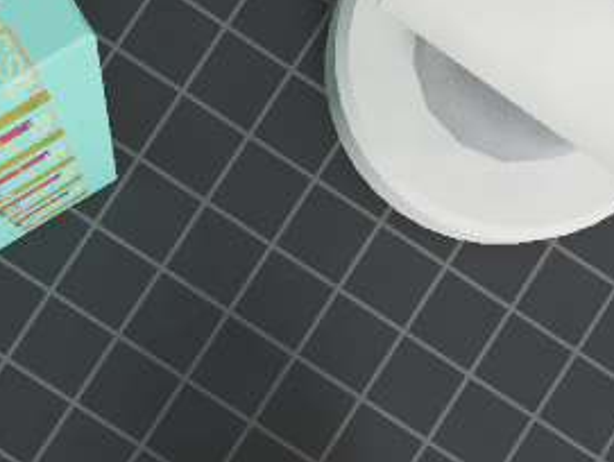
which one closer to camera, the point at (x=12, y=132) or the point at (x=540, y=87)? The point at (x=12, y=132).
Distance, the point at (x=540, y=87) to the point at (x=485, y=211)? 14.4 cm.
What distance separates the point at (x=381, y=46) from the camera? 49.9 cm.
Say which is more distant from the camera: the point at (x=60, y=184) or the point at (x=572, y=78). The point at (x=60, y=184).
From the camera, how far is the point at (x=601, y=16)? 33.6 cm.
